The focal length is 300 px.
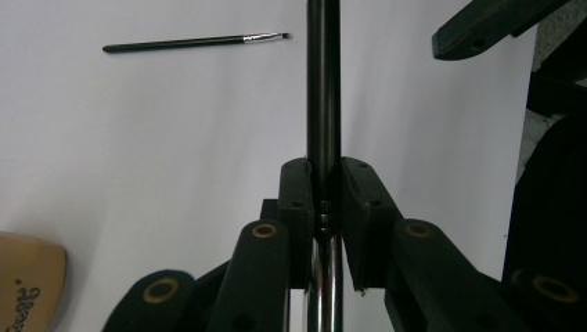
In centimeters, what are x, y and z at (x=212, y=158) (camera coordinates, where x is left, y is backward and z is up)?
(6.0, -22.1, 0.5)

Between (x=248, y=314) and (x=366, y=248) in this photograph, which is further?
(x=366, y=248)

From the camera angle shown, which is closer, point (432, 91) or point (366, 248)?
point (366, 248)

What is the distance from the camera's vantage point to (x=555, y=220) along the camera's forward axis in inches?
10.73

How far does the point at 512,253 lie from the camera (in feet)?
0.91

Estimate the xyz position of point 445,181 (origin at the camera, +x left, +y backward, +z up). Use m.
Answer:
(-0.106, -0.210, -0.011)

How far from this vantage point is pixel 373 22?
0.23m

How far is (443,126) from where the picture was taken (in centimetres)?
21.7

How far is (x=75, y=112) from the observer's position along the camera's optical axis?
23.3cm

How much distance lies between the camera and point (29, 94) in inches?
9.36

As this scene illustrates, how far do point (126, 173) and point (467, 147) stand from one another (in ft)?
0.82

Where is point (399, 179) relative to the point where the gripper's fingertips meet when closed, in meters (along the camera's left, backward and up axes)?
(-0.065, -0.099, -0.002)

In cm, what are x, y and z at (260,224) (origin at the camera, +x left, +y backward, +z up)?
(0.8, -7.0, -1.4)

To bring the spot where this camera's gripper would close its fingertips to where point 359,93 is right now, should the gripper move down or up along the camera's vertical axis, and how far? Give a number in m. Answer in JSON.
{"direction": "up", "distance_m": 0.062}

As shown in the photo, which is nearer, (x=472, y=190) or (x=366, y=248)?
(x=366, y=248)

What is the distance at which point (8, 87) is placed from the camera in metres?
0.24

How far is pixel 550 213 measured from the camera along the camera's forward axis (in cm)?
27.8

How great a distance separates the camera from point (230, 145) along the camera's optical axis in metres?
0.22

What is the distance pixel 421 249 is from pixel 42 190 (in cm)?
26.9

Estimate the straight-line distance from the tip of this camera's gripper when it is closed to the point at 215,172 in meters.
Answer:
0.12

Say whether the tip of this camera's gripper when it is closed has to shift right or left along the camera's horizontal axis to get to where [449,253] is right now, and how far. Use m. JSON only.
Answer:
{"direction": "right", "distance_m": 0.021}

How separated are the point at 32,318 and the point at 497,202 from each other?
0.31 metres

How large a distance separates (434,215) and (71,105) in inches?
11.23

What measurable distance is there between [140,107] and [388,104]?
0.19 m

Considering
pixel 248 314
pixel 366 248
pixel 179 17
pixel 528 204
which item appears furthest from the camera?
pixel 528 204

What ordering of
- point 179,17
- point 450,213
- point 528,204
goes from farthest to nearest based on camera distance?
point 528,204, point 179,17, point 450,213

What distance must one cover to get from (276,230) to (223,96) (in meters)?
0.18
